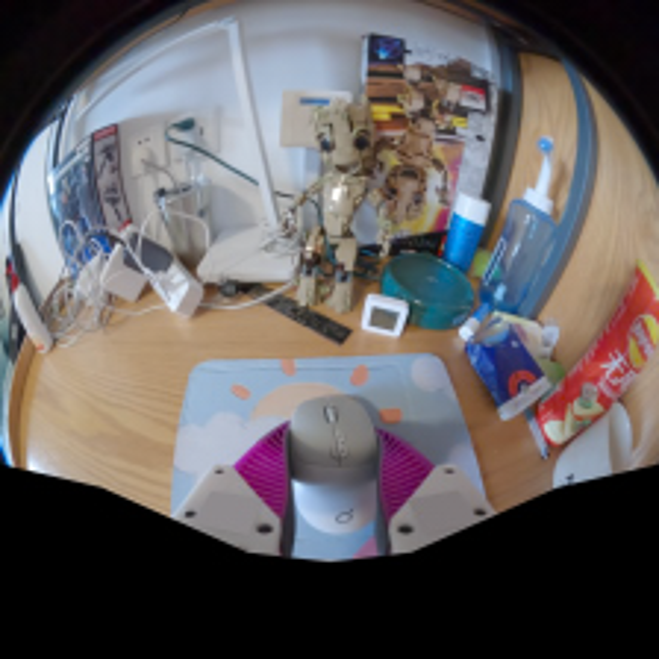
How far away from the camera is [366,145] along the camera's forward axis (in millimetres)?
220

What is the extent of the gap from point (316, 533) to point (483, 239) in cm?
46.7

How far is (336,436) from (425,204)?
0.321 metres

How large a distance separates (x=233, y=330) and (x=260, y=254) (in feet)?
0.402

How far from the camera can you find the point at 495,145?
238 mm

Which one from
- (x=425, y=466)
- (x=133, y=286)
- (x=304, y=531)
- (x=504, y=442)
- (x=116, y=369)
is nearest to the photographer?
(x=425, y=466)

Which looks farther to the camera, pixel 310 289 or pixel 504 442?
pixel 310 289

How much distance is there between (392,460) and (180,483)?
0.173 meters

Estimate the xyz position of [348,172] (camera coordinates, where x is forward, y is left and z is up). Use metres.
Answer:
(0.244, -0.020, 0.171)

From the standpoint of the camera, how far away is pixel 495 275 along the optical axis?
28.7 cm

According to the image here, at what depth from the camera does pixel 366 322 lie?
0.274 meters

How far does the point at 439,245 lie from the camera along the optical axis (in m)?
0.362

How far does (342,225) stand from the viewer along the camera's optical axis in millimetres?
269

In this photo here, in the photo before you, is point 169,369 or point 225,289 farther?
point 225,289

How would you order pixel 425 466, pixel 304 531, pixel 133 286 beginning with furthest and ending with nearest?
1. pixel 133 286
2. pixel 304 531
3. pixel 425 466

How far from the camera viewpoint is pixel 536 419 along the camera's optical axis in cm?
19.5

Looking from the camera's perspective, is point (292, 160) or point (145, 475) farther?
point (292, 160)

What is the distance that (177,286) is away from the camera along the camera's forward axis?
26.0 cm

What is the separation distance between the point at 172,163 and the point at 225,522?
45.1 centimetres

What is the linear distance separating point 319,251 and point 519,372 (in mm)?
256

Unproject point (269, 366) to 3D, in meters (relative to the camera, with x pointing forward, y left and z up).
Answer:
(0.244, 0.059, -0.036)

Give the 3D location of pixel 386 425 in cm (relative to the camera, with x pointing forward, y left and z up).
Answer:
(20.7, -4.9, -8.3)

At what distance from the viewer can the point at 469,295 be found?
286mm
